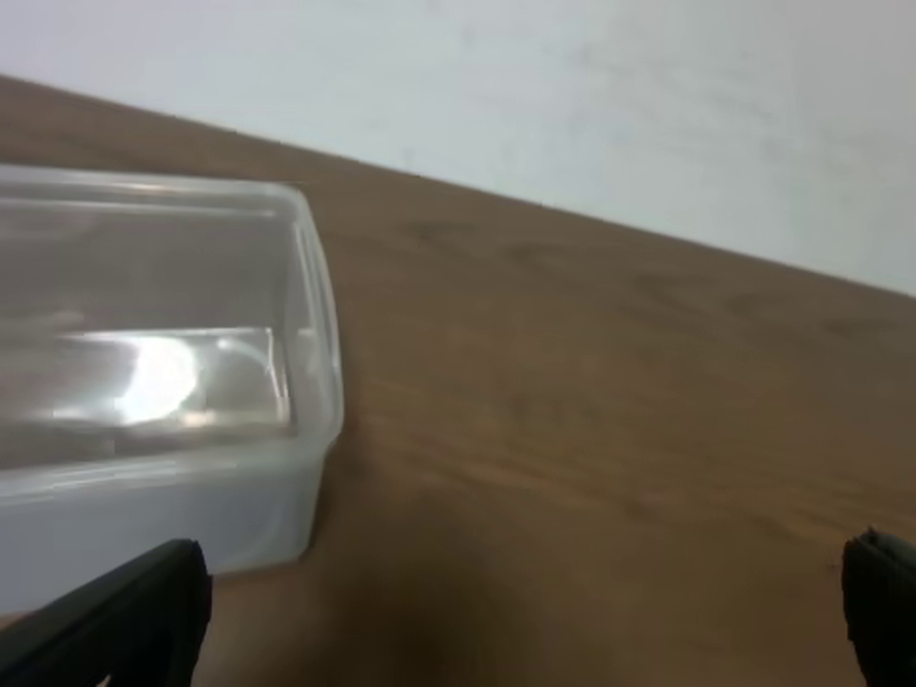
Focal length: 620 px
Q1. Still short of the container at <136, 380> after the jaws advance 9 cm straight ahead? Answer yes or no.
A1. Yes.

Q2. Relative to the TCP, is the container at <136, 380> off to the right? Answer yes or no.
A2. No.

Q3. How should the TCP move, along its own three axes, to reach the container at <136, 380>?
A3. 22.0 cm left, 9.1 cm down, 21.7 cm forward.

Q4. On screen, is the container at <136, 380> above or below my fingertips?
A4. Above.

